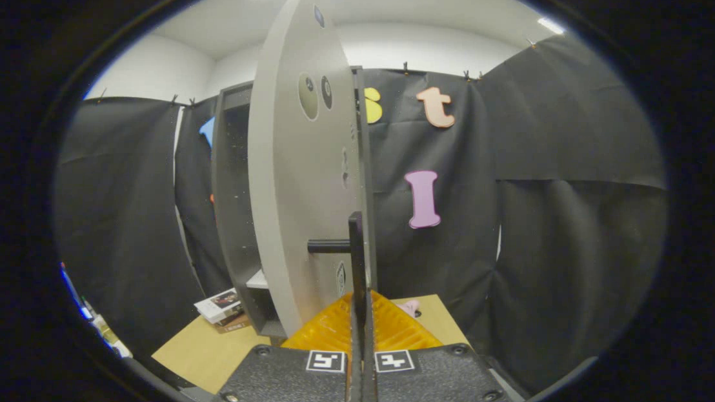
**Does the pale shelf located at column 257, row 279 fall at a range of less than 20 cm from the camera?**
Nope

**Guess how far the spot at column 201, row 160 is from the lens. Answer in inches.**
36.1

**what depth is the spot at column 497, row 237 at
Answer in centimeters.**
97.2

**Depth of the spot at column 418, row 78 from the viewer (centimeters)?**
98.2

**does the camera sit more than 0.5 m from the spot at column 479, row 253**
Yep

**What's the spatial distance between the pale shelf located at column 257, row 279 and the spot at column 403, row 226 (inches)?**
28.4

